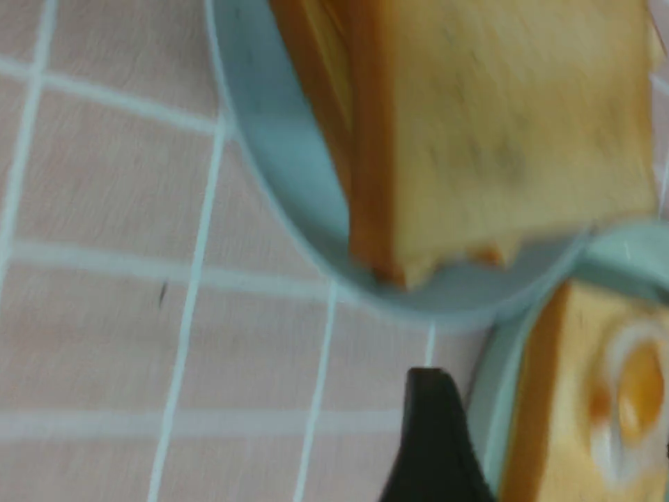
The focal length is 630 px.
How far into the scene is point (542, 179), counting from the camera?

approx. 0.178 m

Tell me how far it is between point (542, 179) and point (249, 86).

approx. 0.085 m

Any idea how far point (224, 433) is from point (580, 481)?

approx. 0.164 m

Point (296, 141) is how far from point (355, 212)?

approx. 0.037 m

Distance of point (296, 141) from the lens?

approx. 0.180 m

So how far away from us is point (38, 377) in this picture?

approx. 0.146 m

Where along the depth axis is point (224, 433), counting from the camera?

approx. 0.178 m

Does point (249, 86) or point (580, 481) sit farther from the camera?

point (580, 481)

